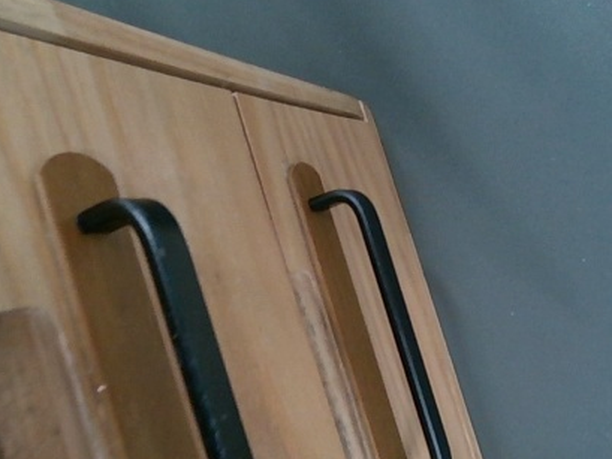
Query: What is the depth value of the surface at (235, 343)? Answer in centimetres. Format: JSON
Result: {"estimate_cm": 23.3}
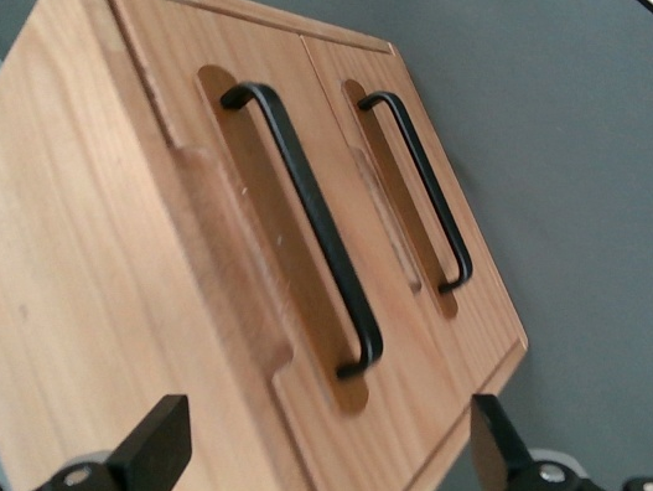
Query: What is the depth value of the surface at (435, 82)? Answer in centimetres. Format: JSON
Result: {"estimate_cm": 47.9}
